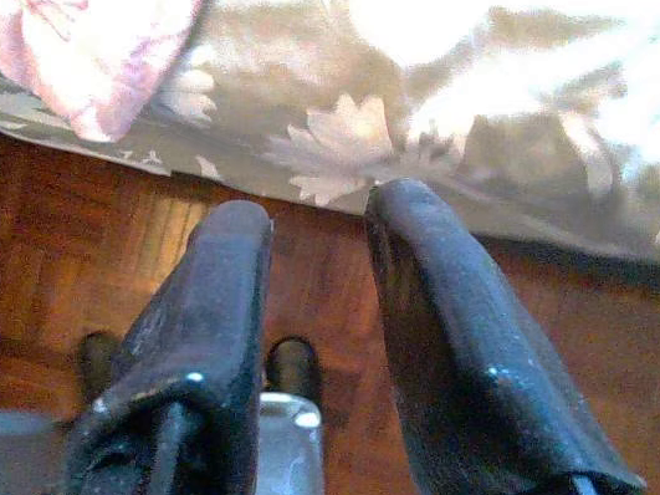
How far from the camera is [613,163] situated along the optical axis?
0.279m

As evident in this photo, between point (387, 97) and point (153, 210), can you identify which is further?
point (153, 210)

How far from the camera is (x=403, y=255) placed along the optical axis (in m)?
0.077

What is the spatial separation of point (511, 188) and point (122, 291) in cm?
56.3

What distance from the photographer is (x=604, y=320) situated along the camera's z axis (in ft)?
2.325

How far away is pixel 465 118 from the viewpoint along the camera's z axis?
268mm

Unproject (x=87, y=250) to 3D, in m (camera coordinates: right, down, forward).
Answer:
(-0.347, 0.005, 0.686)

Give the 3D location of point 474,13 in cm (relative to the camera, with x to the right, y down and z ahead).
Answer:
(6.8, -11.1, 23.7)

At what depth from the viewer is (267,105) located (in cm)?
28.1

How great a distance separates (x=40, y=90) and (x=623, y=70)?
298 mm

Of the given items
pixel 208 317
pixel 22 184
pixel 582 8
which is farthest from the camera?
pixel 22 184

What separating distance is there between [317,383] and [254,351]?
0.634 m

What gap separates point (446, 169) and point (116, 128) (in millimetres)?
197

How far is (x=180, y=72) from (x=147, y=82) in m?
0.019

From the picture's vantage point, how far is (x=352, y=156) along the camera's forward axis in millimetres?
313

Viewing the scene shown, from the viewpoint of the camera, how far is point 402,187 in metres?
0.091

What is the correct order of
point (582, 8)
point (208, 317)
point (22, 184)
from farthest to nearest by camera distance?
1. point (22, 184)
2. point (582, 8)
3. point (208, 317)

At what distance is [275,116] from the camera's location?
0.290 m

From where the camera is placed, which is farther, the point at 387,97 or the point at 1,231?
the point at 1,231

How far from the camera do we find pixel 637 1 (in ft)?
0.769

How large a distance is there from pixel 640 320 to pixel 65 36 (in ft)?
2.512

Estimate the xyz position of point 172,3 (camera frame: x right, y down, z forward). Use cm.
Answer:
(-7.7, -11.8, 23.5)

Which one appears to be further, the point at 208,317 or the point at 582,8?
the point at 582,8
